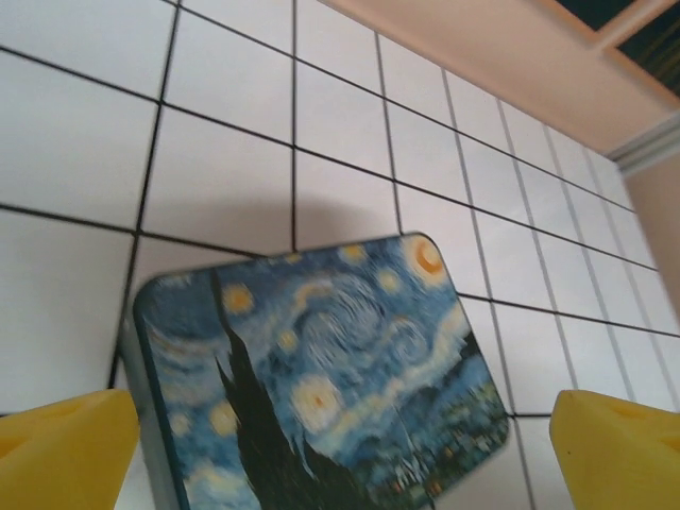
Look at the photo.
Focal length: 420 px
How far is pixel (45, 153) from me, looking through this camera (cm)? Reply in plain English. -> 23.1 cm or so.
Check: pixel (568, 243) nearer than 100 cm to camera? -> Yes
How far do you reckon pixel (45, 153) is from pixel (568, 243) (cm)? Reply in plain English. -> Just about 52.2 cm.
